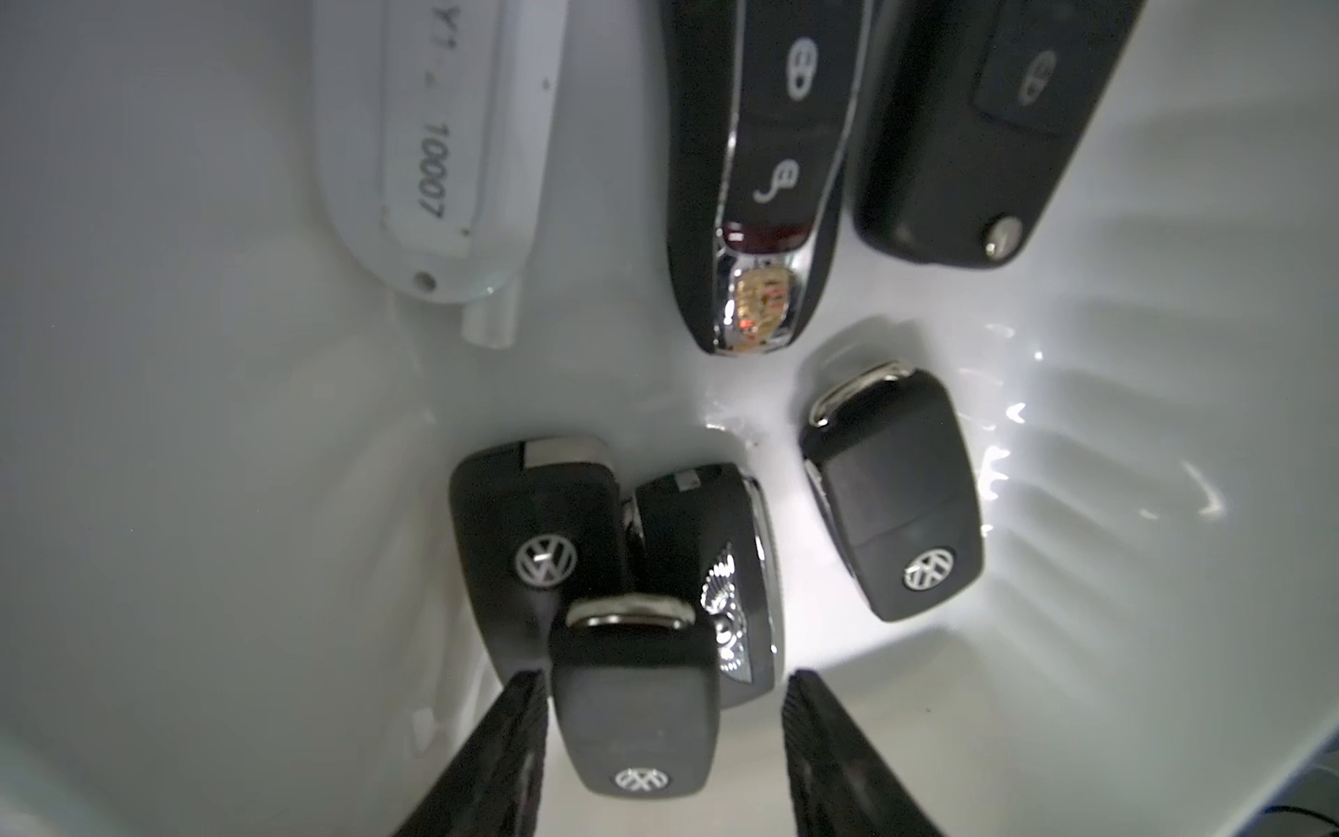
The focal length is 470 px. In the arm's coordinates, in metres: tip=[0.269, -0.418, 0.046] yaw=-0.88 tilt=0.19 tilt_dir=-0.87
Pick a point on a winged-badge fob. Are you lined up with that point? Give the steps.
Winged-badge fob: pixel (724, 572)
Spot straight below the gripper: (661, 691)
Offset right in the picture ~ 0.017 m
Offset up in the picture ~ 0.013 m
Picture right, in the arm's axes = (cos(yaw), sin(yaw)) = (cos(-0.88), sin(-0.88)) = (0.637, -0.771)
Picture up, in the arm's axes = (-sin(yaw), cos(yaw)) = (0.771, 0.637)
Move = offset right * picture right + offset up * picture up = 0.017 * (0.637, -0.771) + 0.013 * (0.771, 0.637) = (0.021, -0.005) m
Target = tip + move = (0.269, -0.418) + (0.021, -0.005) = (0.290, -0.423) m
Length of the move = sqrt(0.021**2 + (-0.005)**2) = 0.022 m
Lined up (within 0.02 m)? 0.022 >= 0.02, so no
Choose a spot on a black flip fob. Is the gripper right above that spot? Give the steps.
Black flip fob: pixel (972, 130)
Spot straight below the gripper: (661, 691)
Offset right in the picture ~ 0.052 m
Offset up in the picture ~ 0.093 m
Picture right, in the arm's axes = (cos(yaw), sin(yaw)) = (cos(-0.88), sin(-0.88)) = (0.637, -0.771)
Picture up, in the arm's axes = (-sin(yaw), cos(yaw)) = (0.771, 0.637)
Move = offset right * picture right + offset up * picture up = 0.052 * (0.637, -0.771) + 0.093 * (0.771, 0.637) = (0.105, 0.019) m
Target = tip + move = (0.269, -0.418) + (0.105, 0.019) = (0.374, -0.399) m
Length of the move = sqrt(0.105**2 + 0.019**2) = 0.107 m
Lined up (within 0.02 m)? 0.107 >= 0.02, so no
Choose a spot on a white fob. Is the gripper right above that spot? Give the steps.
White fob: pixel (442, 146)
Spot straight below the gripper: (661, 691)
Offset right in the picture ~ -0.028 m
Offset up in the picture ~ 0.092 m
Picture right, in the arm's axes = (cos(yaw), sin(yaw)) = (cos(-0.88), sin(-0.88)) = (0.637, -0.771)
Picture up, in the arm's axes = (-sin(yaw), cos(yaw)) = (0.771, 0.637)
Move = offset right * picture right + offset up * picture up = -0.028 * (0.637, -0.771) + 0.092 * (0.771, 0.637) = (0.053, 0.080) m
Target = tip + move = (0.269, -0.418) + (0.053, 0.080) = (0.322, -0.338) m
Length of the move = sqrt(0.053**2 + 0.080**2) = 0.096 m
Lined up (within 0.02 m)? 0.096 >= 0.02, so no
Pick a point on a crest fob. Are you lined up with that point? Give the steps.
Crest fob: pixel (761, 181)
Spot straight below the gripper: (661, 691)
Offset right in the picture ~ 0.018 m
Offset up in the picture ~ 0.088 m
Picture right, in the arm's axes = (cos(yaw), sin(yaw)) = (cos(-0.88), sin(-0.88)) = (0.637, -0.771)
Picture up, in the arm's axes = (-sin(yaw), cos(yaw)) = (0.771, 0.637)
Move = offset right * picture right + offset up * picture up = 0.018 * (0.637, -0.771) + 0.088 * (0.771, 0.637) = (0.079, 0.042) m
Target = tip + move = (0.269, -0.418) + (0.079, 0.042) = (0.348, -0.376) m
Length of the move = sqrt(0.079**2 + 0.042**2) = 0.089 m
Lined up (within 0.02 m)? 0.089 >= 0.02, so no
